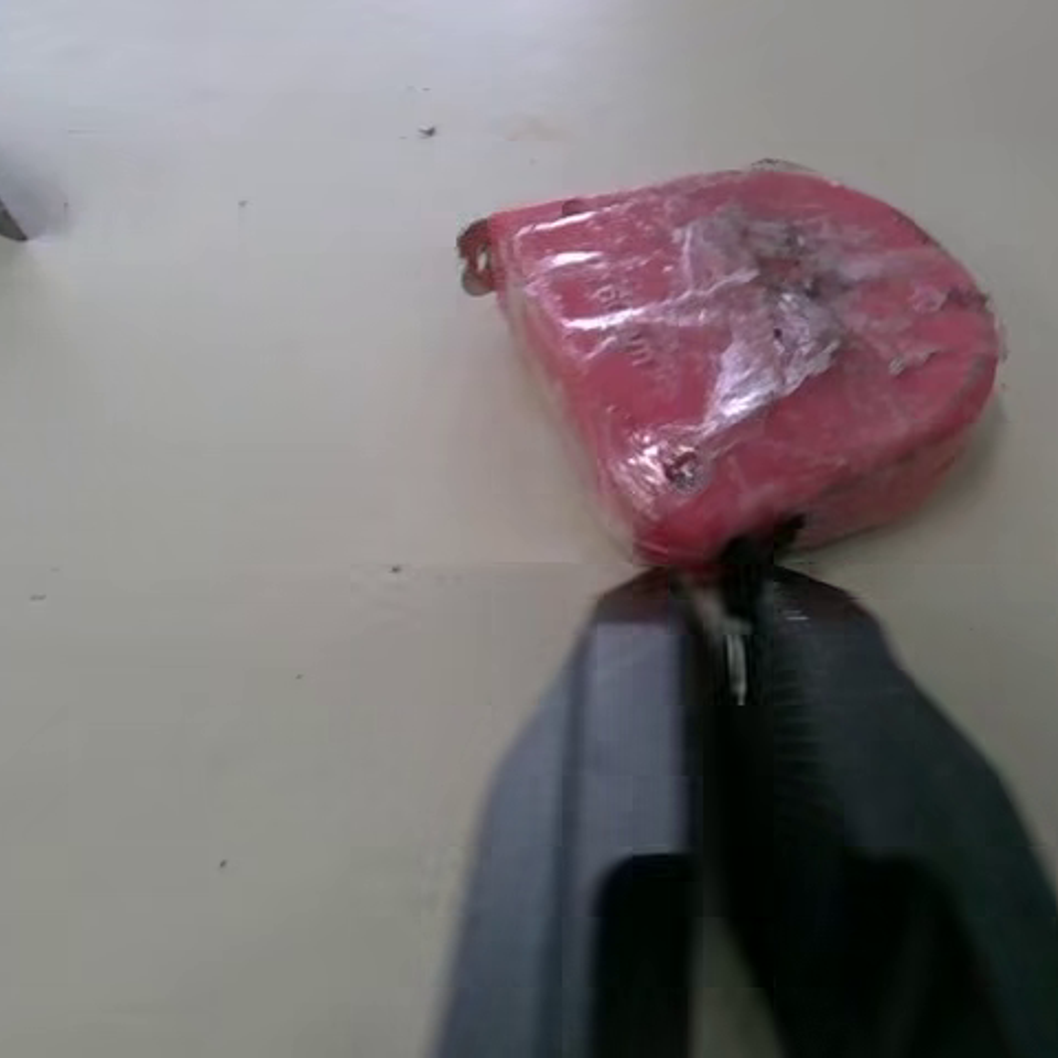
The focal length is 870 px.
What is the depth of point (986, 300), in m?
0.102
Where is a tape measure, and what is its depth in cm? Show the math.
Position in the image: (754, 353)
Edge pixels: (554, 397), (994, 316)
Size in pixels = √((994 - 554)² + (397 - 316)²) = 447 px
Real size ≈ 5.2 cm
Depth = focal length · real size / size in pixels = 870 · 5.2 / 447 = 10.1 cm
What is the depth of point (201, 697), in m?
0.089
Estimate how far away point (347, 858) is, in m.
0.080
